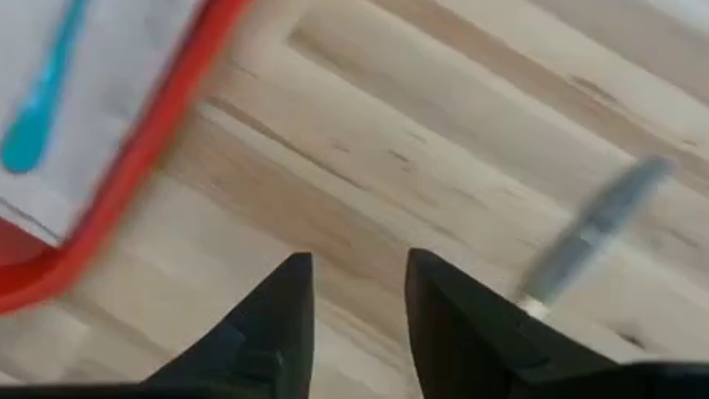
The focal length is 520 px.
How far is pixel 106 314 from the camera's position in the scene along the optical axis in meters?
0.27

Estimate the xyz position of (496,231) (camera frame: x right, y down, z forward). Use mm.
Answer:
(76, 17, 290)

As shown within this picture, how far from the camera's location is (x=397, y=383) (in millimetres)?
286

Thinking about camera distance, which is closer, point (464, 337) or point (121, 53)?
point (464, 337)

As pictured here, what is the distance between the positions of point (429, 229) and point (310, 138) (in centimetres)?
8.0

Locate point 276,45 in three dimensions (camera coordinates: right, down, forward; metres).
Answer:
(-0.042, -0.082, 0.273)

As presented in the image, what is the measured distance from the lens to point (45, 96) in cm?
24.8

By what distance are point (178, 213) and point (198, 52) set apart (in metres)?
0.08

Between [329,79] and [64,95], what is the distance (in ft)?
0.45

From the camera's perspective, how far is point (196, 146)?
269 millimetres

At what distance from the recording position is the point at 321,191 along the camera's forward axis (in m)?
0.28

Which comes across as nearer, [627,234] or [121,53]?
[121,53]

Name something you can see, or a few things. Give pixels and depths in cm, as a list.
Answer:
- teal-handled fork (48,69): 24.8 cm

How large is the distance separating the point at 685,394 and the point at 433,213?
24.9cm

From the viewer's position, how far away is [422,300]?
0.304ft

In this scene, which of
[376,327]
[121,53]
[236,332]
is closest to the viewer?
[236,332]

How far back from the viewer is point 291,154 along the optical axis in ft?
0.90

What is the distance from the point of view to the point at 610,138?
297 millimetres
